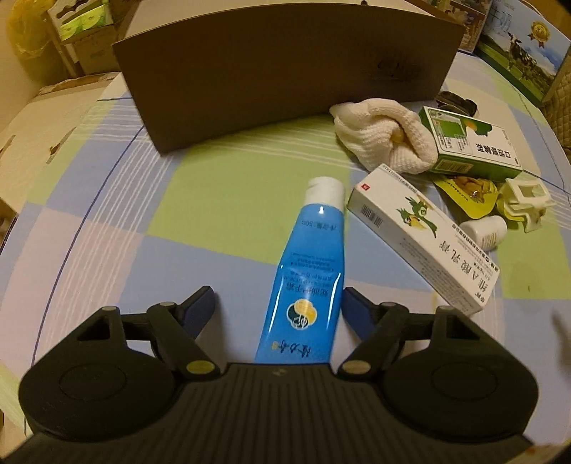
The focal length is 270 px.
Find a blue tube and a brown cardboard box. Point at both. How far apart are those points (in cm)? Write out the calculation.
Blue tube: at (302, 314), depth ≈ 13.6 cm
Brown cardboard box: at (203, 76), depth ≈ 17.3 cm
Difference in the image plane ≈ 17.5 cm
Depth difference = 17.3 − 13.6 = 3.7 cm
Total distance = √(difference in the image plane² + depth difference²) = √(17.5² + 3.7²) = 17.9 cm
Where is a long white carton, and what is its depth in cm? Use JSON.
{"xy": [425, 237], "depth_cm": 15.9}
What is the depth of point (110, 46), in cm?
74.0
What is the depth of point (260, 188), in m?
0.21
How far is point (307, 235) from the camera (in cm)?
16.1
